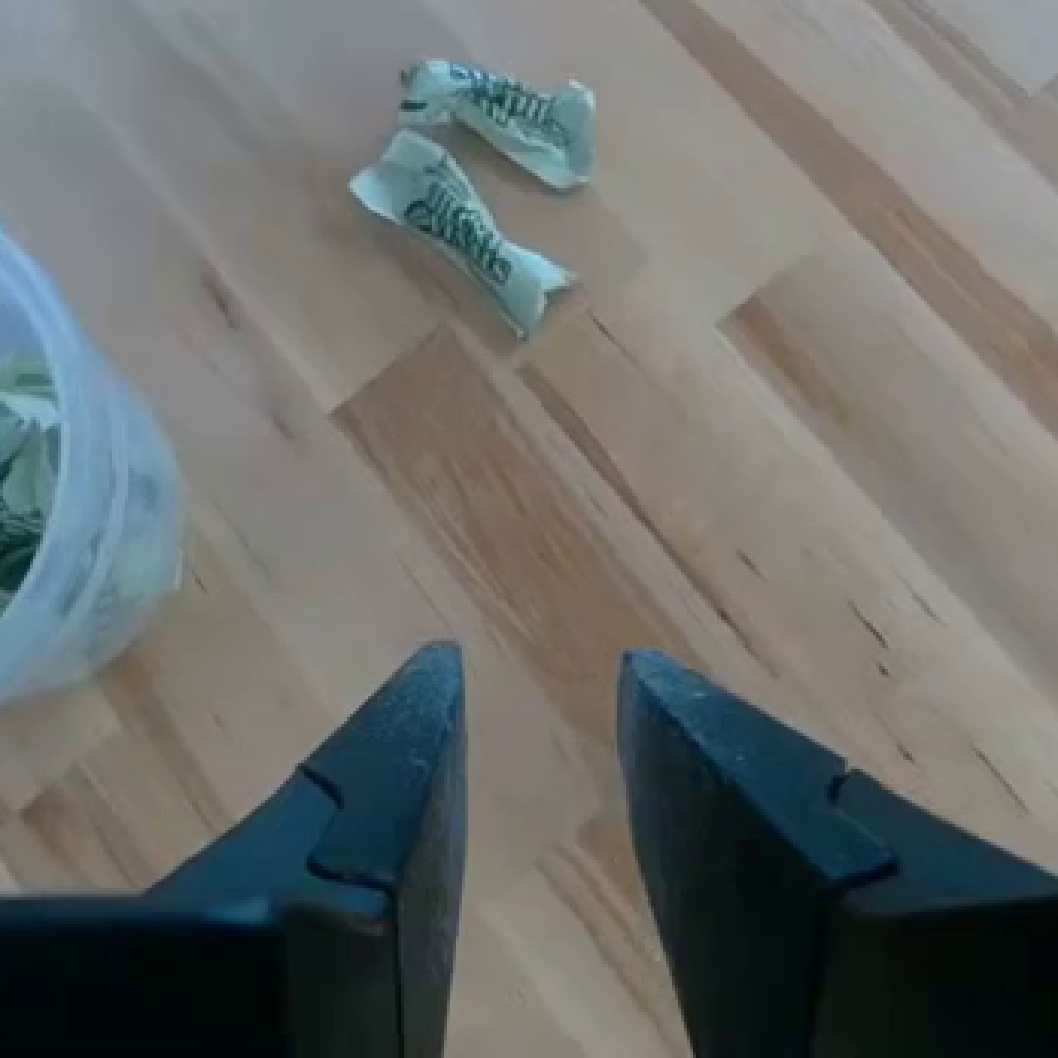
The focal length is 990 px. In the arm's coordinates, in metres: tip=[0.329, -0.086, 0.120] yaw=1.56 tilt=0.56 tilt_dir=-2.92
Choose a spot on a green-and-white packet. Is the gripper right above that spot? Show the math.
Green-and-white packet: pixel (414, 190)
Spot straight below the gripper: (587, 692)
Error right in the image ~ -0.041 m
Error up in the image ~ 0.129 m
Image right, in the arm's axes = (cos(yaw), sin(yaw)) = (cos(1.56), sin(1.56)) = (0.011, 1.000)
Image up, in the arm's axes = (-sin(yaw), cos(yaw)) = (-1.000, 0.011)
Move = error right * image right + error up * image up = -0.041 * (0.011, 1.000) + 0.129 * (-1.000, 0.011) = (-0.129, -0.040) m
Target = tip + move = (0.329, -0.086) + (-0.129, -0.040) = (0.200, -0.126) m
Distance to move = sqrt((-0.129)**2 + (-0.040)**2) = 0.135 m
Lined up (within 0.02 m)? 0.135 >= 0.02, so no
